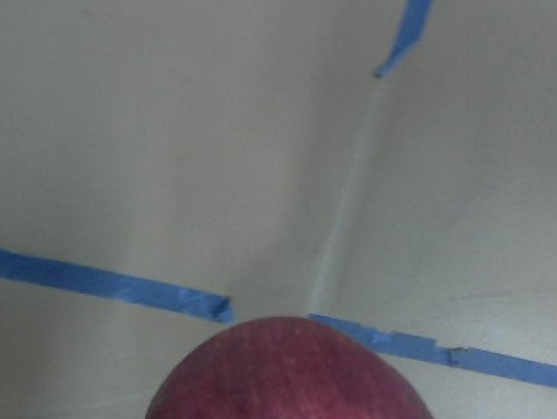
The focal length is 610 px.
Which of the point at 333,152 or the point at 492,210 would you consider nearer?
the point at 333,152

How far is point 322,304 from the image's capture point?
0.243 meters

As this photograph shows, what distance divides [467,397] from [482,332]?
0.096 feet

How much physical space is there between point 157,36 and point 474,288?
0.164 m

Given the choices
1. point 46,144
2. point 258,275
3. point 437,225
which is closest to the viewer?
point 46,144

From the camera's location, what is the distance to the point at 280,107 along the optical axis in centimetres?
22.8

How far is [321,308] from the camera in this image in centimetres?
24.3

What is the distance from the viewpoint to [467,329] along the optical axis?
0.868 ft

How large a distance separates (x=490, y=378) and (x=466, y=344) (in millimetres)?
21

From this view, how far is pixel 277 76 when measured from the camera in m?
0.227

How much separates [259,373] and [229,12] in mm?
129

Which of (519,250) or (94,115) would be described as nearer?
(94,115)

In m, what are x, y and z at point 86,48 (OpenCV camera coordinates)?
(-0.065, -0.054, 0.206)

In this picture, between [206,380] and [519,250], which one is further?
[519,250]

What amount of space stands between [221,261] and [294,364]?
3.15 inches

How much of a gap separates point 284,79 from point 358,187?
0.165 ft

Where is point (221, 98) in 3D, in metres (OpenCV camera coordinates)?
(-0.021, -0.040, 0.221)

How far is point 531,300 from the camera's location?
0.272m

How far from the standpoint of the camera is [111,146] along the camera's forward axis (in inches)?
8.34

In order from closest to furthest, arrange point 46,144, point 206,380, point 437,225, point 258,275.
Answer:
point 206,380
point 46,144
point 258,275
point 437,225

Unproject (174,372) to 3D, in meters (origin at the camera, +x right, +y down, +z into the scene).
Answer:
(-0.028, 0.045, 0.165)

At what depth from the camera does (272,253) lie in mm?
234

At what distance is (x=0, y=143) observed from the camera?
201 mm
